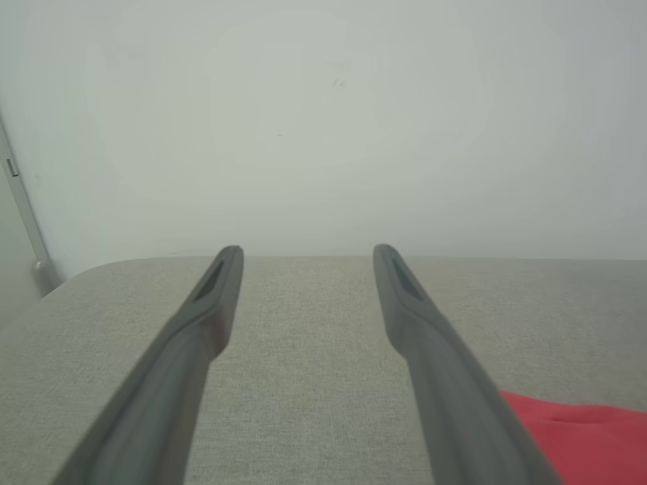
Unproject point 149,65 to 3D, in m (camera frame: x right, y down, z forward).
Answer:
(-0.318, -0.324, 0.584)

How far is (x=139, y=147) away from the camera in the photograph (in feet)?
2.13

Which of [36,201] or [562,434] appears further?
[36,201]

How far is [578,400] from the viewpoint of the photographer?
0.899 feet

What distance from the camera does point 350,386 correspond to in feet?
0.95

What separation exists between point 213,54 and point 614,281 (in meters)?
0.72

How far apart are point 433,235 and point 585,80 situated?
395 mm

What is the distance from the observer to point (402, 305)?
0.269ft

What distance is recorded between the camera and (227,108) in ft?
2.02

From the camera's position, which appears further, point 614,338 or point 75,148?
point 75,148

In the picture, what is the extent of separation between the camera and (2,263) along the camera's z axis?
25.98 inches

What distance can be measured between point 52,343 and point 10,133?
56.8 centimetres

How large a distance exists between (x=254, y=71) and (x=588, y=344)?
626 mm

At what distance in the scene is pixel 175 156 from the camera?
0.66 meters

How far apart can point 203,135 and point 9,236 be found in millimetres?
473

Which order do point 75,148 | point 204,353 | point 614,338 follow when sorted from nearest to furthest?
point 204,353 → point 614,338 → point 75,148

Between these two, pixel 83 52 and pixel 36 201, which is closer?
pixel 83 52

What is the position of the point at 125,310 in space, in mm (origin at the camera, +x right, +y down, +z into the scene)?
(-233, 80, 387)

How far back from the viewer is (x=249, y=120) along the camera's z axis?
625 mm

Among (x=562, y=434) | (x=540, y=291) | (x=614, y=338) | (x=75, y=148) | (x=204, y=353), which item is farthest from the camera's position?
(x=75, y=148)

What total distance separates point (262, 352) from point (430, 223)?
50.0cm

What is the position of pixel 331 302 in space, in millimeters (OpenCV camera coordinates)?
(10, 72, 400)

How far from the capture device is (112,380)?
292 millimetres
